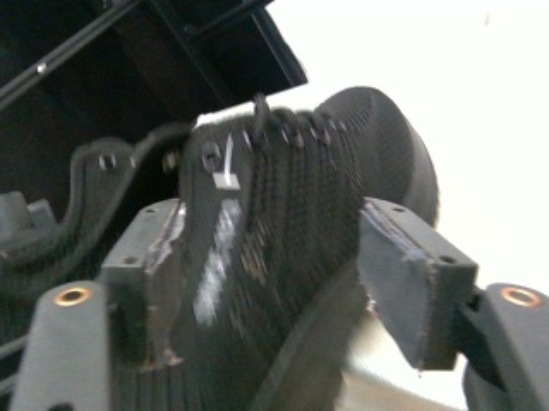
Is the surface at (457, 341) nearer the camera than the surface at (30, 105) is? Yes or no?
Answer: yes
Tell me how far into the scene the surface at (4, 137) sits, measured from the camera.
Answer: approx. 38.5 in
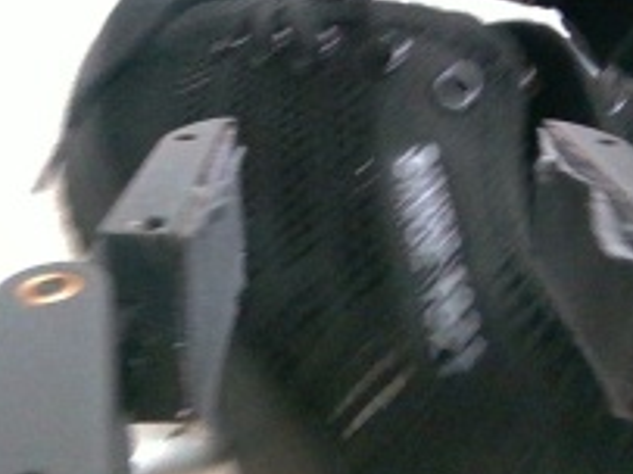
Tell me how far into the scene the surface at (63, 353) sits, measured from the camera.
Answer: approx. 2.8 in
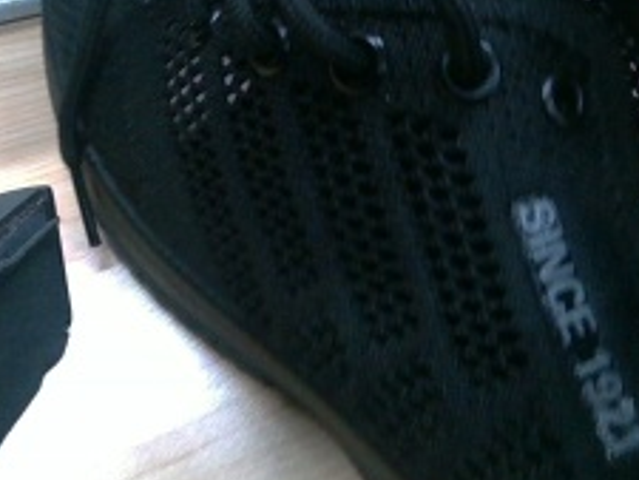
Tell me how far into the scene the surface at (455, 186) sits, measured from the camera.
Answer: approx. 4.3 in
